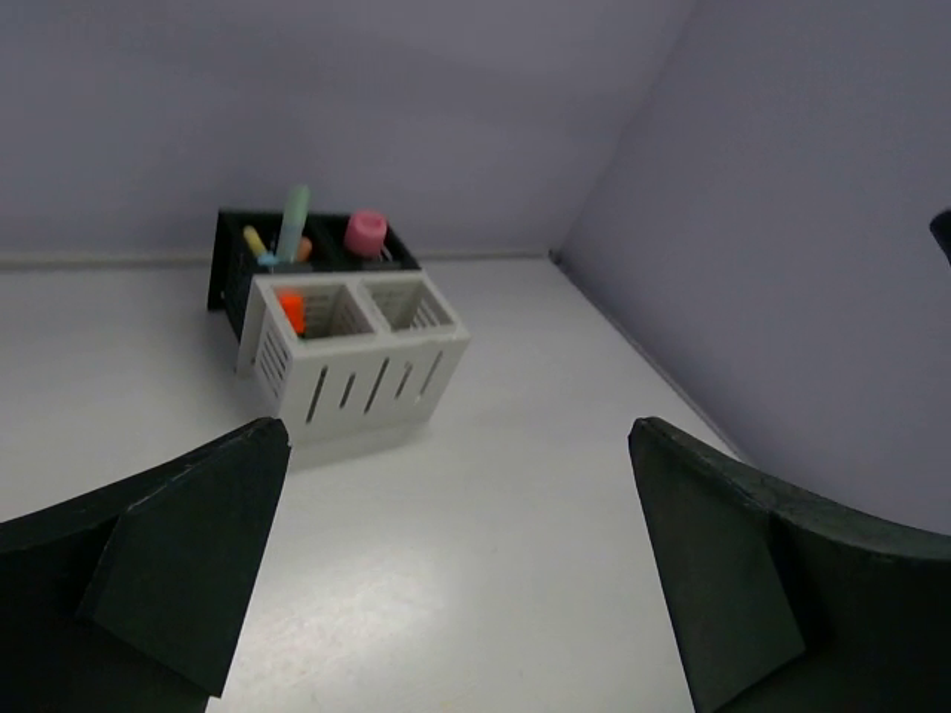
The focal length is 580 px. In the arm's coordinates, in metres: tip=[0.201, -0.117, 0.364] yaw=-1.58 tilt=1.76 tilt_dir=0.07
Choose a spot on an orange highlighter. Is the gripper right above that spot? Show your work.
Orange highlighter: pixel (291, 300)
Where the gripper would land: below the image
Gap right in the image ≈ -0.088 m
Gap up in the image ≈ 0.346 m
Image right, in the arm's axes = (cos(yaw), sin(yaw)) = (cos(-1.58), sin(-1.58)) = (-0.009, -1.000)
Image up, in the arm's axes = (-sin(yaw), cos(yaw)) = (1.000, -0.009)
Move = gap right · image right + gap up · image up = -0.088 · (-0.009, -1.000) + 0.346 · (1.000, -0.009) = (0.347, 0.085) m
Goal = tip + move = (0.201, -0.117) + (0.347, 0.085) = (0.548, -0.032) m
Length of the move = √(0.347² + 0.085²) = 0.357 m
Lined up (within 0.02 m)? 0.357 ≥ 0.02, so no
